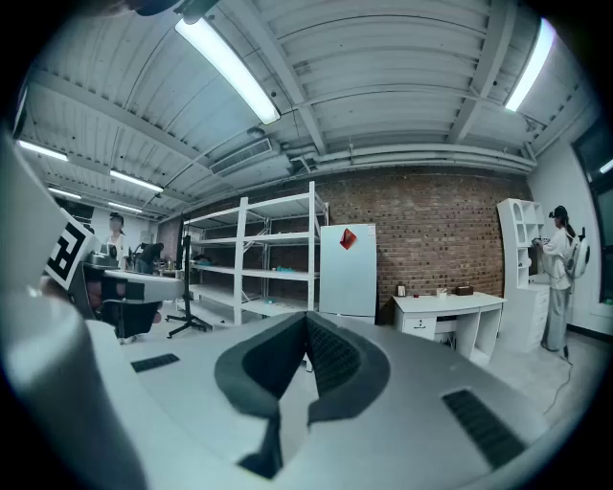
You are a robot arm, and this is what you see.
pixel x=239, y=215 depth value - 1.76 meters
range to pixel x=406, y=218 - 1.62 meters
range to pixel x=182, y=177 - 2.43 meters
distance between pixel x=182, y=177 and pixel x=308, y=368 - 4.04 meters
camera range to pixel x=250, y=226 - 2.47 meters
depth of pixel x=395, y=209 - 1.69 meters
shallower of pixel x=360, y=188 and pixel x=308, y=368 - pixel x=308, y=368
